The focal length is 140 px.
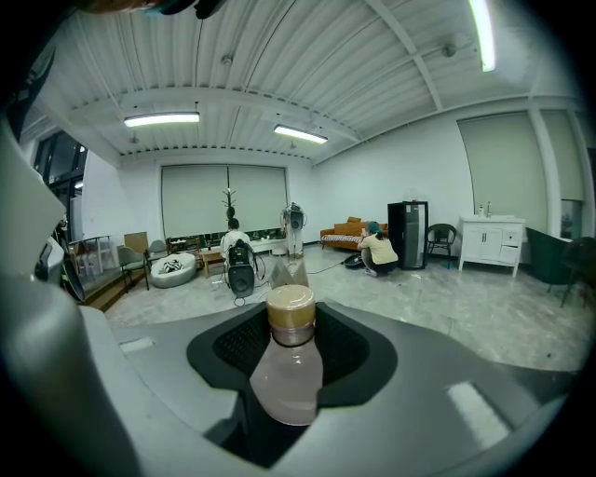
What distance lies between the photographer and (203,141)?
2.498 metres

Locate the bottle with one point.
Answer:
[288, 373]

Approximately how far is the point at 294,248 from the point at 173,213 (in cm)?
313.3

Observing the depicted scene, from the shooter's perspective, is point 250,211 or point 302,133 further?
point 250,211

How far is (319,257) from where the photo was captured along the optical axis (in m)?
3.025

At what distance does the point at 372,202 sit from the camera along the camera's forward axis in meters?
3.051

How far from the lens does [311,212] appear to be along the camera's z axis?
4.572 m

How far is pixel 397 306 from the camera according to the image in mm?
1095

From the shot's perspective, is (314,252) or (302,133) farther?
(314,252)

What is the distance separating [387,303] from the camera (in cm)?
118.5

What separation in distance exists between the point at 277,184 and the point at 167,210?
10.327 ft

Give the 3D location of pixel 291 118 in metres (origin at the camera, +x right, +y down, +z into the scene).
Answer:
(-0.088, -2.217, 2.252)

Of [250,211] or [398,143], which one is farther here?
[250,211]

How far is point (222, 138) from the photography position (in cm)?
257.2

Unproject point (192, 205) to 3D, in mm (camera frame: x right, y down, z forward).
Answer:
(-2637, -729, 3047)

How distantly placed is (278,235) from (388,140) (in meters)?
3.869

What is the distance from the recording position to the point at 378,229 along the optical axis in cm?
184.1

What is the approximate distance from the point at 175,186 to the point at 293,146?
3.067 metres
